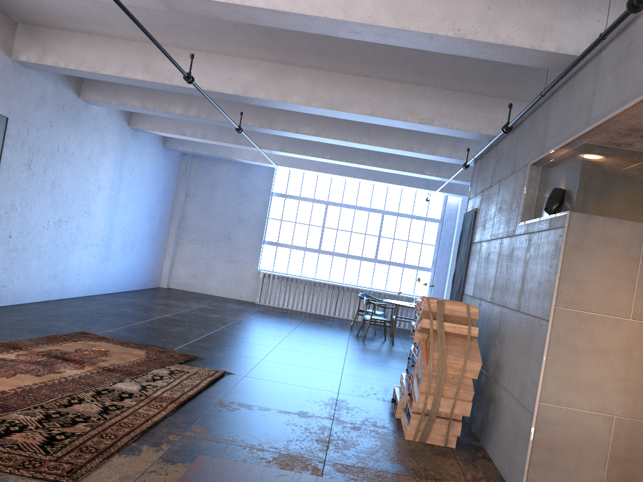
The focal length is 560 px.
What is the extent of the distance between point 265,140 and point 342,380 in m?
5.92

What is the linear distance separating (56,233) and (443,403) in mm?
7495

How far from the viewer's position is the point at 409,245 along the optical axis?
14.8 meters

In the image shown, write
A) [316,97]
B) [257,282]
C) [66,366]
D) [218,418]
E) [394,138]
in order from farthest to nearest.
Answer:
[257,282], [394,138], [316,97], [66,366], [218,418]

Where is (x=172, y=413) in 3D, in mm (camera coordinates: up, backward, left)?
(-1359, -4698, 1454)

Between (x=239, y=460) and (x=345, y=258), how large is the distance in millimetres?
11050

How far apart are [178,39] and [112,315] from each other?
4.50 meters

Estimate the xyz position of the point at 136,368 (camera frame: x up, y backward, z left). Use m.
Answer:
(-1.20, -5.79, 2.17)

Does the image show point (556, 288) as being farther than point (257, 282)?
No

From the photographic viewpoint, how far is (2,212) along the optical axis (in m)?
7.93

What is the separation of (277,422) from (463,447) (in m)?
1.72

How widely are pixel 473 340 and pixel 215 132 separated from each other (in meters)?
7.90

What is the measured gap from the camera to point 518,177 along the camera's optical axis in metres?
5.61

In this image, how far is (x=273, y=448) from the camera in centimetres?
428

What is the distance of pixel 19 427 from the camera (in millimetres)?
3827

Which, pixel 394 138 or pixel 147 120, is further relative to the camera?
pixel 147 120

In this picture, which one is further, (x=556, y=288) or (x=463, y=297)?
(x=463, y=297)

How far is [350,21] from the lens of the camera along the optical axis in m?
4.58

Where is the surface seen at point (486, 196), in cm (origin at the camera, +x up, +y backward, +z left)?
(73, -710, -180)

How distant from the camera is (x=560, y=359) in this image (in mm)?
4013

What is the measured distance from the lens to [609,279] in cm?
401

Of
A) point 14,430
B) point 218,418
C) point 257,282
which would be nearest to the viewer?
point 14,430

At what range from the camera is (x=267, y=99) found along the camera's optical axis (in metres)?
7.44
